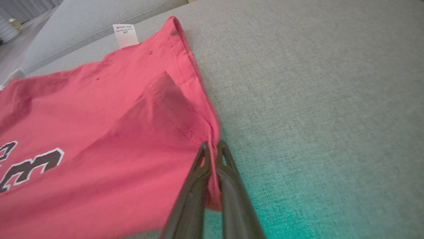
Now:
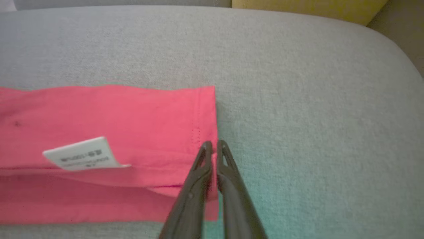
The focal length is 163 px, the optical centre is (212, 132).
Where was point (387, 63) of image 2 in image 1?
out of view
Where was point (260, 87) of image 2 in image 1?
[231, 18]
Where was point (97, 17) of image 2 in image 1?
[94, 42]
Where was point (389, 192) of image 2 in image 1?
[370, 28]
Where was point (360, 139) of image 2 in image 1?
[325, 12]
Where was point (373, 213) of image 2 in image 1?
[365, 43]
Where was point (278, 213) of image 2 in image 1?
[284, 71]
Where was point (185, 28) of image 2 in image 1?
[162, 18]
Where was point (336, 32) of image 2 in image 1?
out of view
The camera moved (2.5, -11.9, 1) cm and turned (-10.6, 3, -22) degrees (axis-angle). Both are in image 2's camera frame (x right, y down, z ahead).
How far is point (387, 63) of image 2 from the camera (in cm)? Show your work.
Match in image 1: out of view, so can't triangulate
Depth ≈ 21.0 cm
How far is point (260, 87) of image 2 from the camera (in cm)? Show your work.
Match in image 1: (231, 18)
Lens distortion: small
Without the rotation = (231, 18) rotated by (10.6, -3, 22) degrees = (278, -14)
Shift in y = -14 - 87 = -101 px
Pixels from centre = -14 - 132 = -146 px
Depth = (focal length * move down - pixels from centre * move ahead) / shift = (163 * (-11.9) - (-146) * 1) / (-101) = (-1939.7 - (-146)) / (-101) = -1793.7 / (-101) = 17.8 cm
